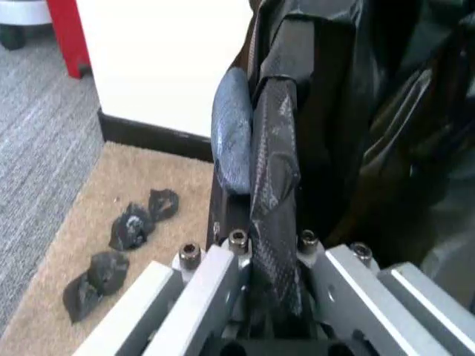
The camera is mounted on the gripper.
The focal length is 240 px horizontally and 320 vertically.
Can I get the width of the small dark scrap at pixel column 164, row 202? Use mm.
~59 mm
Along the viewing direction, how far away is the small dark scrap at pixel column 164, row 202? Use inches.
~19.6 in
